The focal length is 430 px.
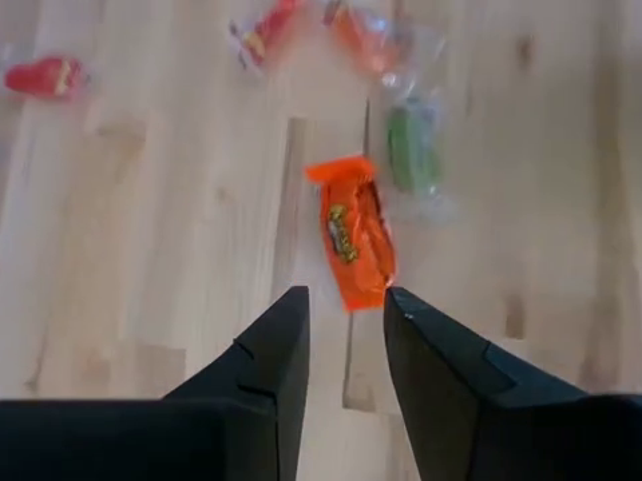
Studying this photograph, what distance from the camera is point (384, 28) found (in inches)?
9.76

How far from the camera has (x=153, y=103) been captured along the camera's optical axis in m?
0.26

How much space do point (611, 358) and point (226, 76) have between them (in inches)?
10.02

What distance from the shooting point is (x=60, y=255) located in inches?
10.09

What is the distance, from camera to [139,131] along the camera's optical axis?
261 millimetres

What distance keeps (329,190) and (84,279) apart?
153 mm

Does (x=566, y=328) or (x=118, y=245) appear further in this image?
(x=118, y=245)

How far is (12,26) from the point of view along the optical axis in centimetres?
28.5

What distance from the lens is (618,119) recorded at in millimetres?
224

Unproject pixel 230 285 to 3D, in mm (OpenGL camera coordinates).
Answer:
(-50, -25, -240)

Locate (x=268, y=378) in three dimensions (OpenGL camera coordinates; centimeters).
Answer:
(-0.8, -2.0, -6.3)

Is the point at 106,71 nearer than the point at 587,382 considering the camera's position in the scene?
No

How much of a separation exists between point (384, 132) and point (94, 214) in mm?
177

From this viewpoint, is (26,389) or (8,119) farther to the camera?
(8,119)

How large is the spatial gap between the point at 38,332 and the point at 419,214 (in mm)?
229

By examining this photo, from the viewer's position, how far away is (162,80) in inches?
10.37

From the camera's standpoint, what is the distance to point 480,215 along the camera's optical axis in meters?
0.23
